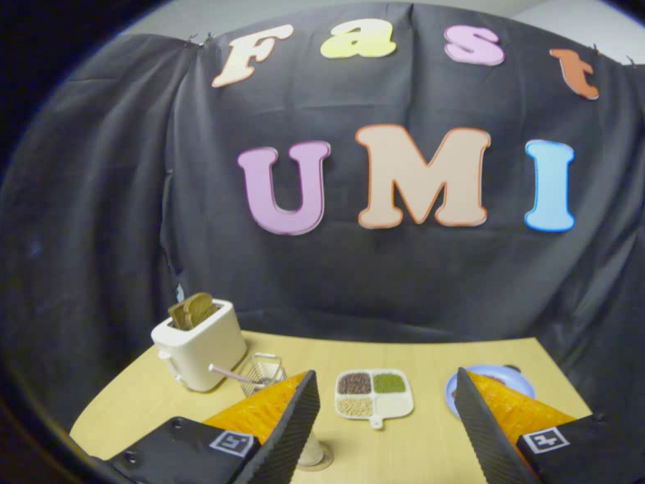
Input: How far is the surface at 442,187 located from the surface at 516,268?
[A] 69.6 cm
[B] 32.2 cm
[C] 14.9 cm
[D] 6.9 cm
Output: [B]
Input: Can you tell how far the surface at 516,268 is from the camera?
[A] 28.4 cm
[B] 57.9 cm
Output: [B]
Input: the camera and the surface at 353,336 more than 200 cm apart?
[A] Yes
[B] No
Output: [B]
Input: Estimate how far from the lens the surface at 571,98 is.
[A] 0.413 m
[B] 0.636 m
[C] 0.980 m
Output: [A]
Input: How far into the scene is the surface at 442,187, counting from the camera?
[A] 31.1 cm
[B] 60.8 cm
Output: [B]
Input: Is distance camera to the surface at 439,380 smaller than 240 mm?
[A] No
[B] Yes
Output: [A]
